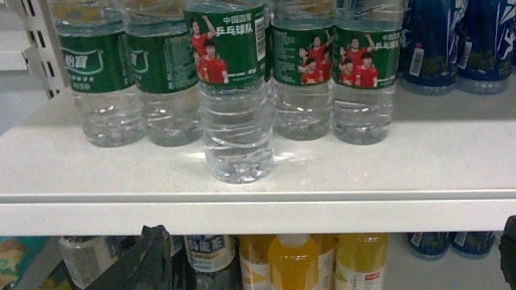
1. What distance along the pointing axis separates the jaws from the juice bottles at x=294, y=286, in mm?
258 mm forward.
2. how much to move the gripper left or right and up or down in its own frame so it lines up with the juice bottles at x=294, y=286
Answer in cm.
The alignment correction needed for the juice bottles at x=294, y=286 in the gripper frame is 1.4 cm to the left and 32.4 cm down.
